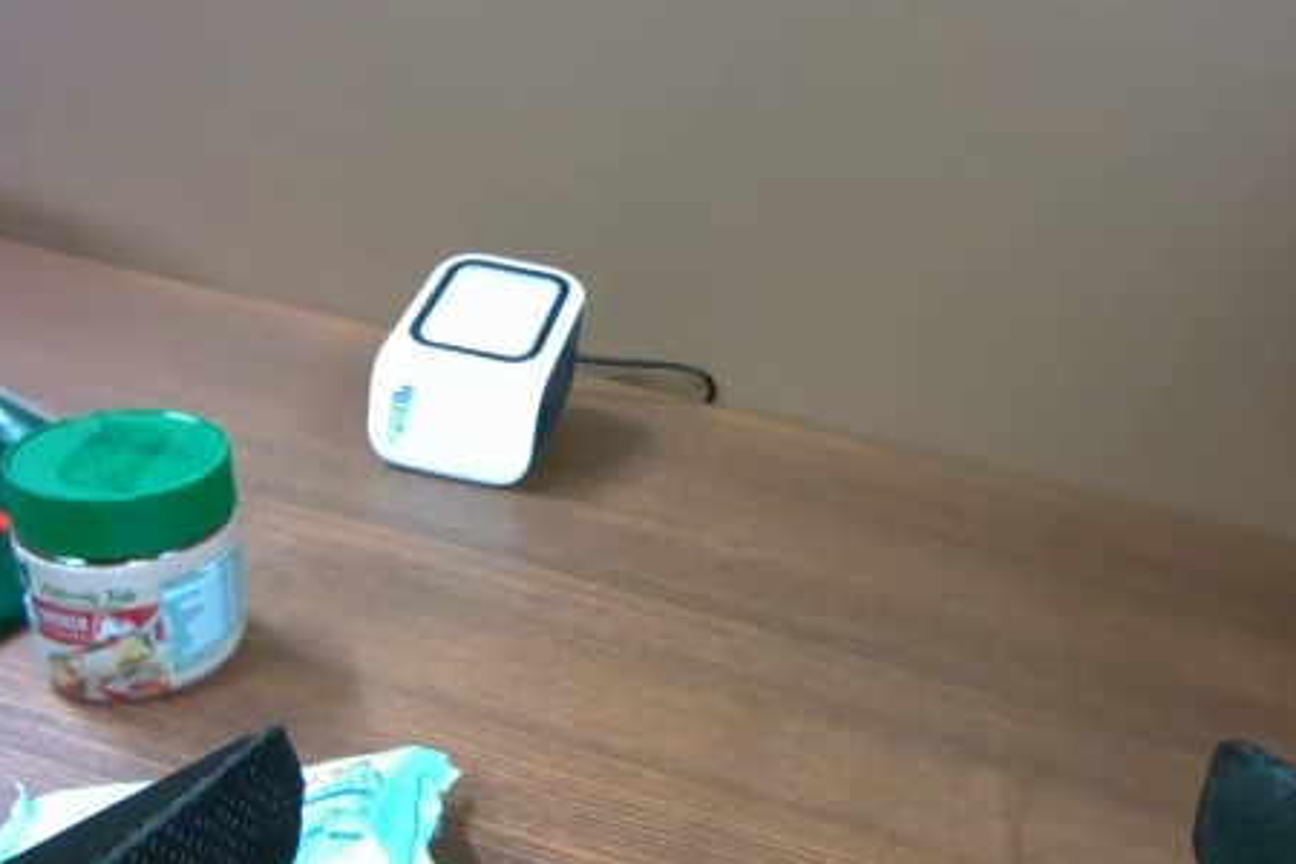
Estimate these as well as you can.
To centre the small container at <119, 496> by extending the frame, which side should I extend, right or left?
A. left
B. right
A.
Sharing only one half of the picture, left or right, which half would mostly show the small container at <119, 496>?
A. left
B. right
A.
